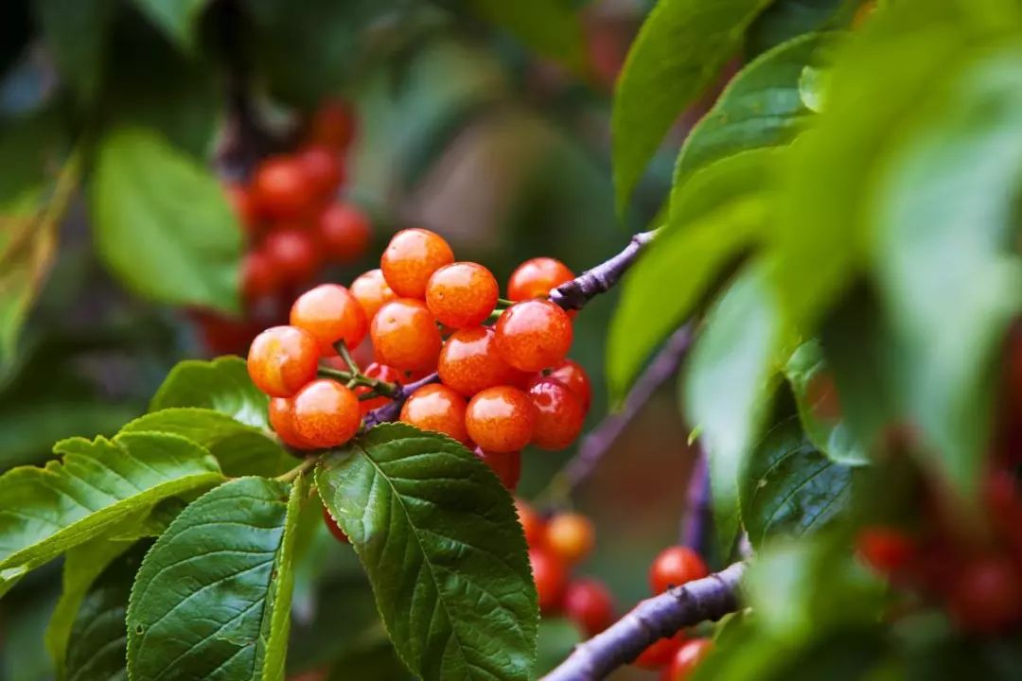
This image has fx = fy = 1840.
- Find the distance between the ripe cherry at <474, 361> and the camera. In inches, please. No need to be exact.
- 9 in
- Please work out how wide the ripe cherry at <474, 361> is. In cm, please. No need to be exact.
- 1 cm
